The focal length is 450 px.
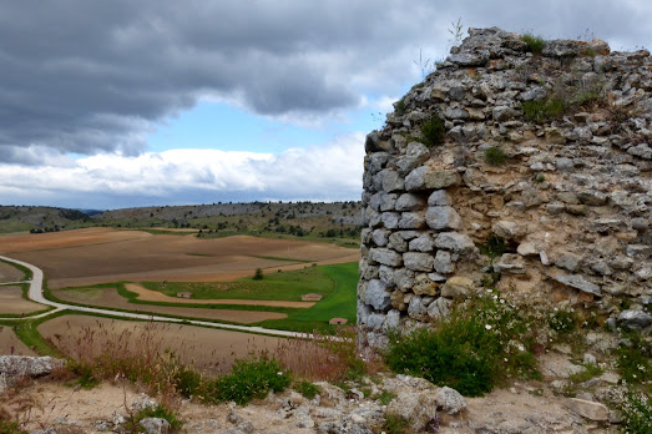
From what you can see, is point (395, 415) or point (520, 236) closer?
point (395, 415)

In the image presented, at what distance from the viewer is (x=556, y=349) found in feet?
23.1

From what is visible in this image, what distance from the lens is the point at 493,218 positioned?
853 cm

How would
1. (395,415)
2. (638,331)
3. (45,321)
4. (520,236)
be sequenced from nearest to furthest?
(395,415), (638,331), (520,236), (45,321)

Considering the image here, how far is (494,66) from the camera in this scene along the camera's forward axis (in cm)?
968

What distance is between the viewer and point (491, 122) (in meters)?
9.07

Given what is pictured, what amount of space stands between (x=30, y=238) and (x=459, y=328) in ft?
233

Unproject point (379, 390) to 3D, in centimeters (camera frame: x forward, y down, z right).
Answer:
(581, 227, 69)

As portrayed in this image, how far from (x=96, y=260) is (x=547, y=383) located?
2050 inches

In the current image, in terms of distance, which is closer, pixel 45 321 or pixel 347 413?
pixel 347 413

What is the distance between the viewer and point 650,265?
712 centimetres

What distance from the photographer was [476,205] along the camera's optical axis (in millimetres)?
8651

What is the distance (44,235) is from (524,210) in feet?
240

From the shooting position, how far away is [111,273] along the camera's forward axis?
150 ft

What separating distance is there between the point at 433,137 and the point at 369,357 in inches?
182

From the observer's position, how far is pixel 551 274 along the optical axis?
25.4 ft

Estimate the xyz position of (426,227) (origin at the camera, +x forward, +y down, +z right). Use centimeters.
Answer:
(883, 21, 196)

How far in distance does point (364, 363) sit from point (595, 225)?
14.9ft

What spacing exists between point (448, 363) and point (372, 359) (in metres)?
1.25

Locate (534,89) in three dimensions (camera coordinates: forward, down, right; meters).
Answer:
(9.08, -2.51, 4.09)

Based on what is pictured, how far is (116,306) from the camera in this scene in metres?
34.3

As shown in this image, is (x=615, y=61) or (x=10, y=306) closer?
(x=615, y=61)

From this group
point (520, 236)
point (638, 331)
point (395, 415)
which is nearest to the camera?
point (395, 415)
